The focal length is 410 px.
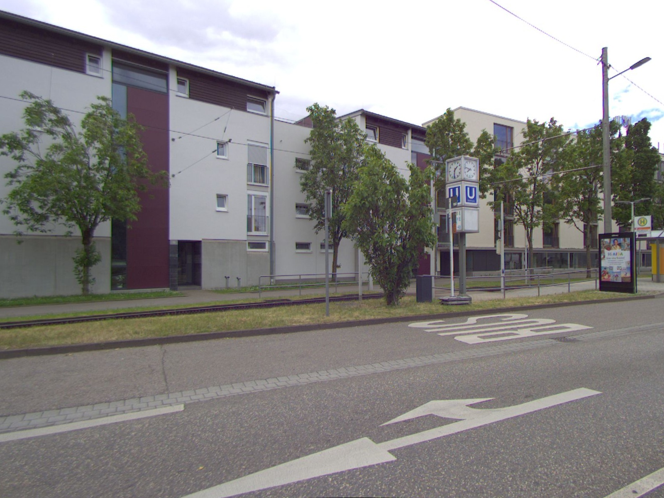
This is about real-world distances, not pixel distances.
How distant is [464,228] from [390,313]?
4844 millimetres

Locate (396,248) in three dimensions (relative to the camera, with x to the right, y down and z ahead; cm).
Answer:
(177, 0, 1104)

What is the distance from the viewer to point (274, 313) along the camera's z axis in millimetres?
9661

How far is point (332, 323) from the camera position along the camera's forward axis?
9.04 metres

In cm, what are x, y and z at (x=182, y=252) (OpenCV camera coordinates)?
(-865, 23, 2446)

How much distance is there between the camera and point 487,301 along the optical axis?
458 inches

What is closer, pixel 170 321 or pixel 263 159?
pixel 170 321

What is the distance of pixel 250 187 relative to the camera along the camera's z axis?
915 inches

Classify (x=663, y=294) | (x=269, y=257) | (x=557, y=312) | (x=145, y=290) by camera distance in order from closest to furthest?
(x=557, y=312) → (x=663, y=294) → (x=145, y=290) → (x=269, y=257)

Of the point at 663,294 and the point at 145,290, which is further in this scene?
the point at 145,290

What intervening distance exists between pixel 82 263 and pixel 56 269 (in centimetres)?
190

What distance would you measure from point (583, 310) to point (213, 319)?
979 cm

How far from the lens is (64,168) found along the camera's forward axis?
49.4 ft

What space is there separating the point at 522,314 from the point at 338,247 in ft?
57.8

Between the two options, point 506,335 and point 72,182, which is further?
point 72,182

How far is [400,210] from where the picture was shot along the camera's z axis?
1100 cm

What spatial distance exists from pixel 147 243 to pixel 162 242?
711 mm

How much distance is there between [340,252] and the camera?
27.4m

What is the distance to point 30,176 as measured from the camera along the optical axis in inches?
702

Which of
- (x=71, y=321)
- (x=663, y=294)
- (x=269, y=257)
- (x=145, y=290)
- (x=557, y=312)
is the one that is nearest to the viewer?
(x=71, y=321)

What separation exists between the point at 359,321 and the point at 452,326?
2080mm

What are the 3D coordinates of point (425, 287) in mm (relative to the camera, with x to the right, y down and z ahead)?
(3038, 1207, 13100)

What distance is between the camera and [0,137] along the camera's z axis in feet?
52.6
